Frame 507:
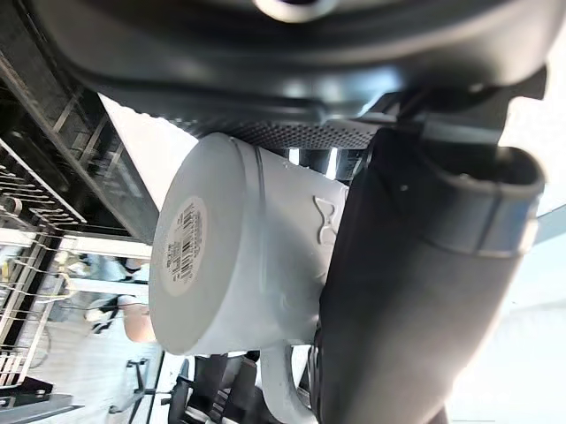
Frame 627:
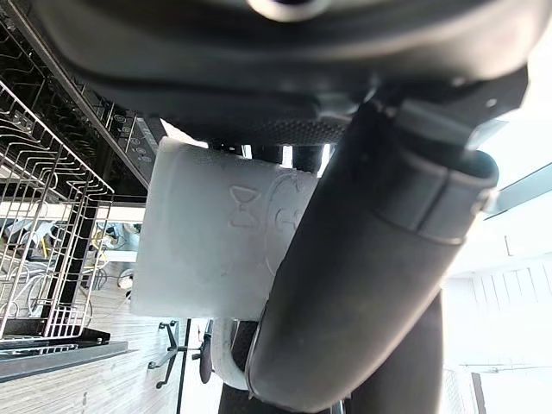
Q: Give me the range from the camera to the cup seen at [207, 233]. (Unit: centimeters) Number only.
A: 7.9
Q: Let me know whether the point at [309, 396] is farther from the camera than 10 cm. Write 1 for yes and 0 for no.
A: 0
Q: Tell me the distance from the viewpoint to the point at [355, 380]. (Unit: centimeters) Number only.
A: 6.2
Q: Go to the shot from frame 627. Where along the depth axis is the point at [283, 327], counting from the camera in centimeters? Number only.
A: 5.8
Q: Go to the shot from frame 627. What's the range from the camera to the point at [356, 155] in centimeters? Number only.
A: 5.0
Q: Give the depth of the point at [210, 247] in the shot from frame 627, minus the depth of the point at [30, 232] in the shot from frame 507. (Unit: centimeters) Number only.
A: -46.2
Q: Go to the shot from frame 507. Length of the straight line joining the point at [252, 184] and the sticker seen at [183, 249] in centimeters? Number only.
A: 3.3
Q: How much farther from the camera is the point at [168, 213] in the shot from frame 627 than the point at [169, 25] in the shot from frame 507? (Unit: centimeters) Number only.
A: 3.6
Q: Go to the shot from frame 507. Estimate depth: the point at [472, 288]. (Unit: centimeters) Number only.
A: 5.2
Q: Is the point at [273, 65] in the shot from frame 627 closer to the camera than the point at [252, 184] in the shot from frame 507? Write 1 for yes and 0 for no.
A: 1
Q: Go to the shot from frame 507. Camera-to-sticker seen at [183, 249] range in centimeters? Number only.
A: 8.0
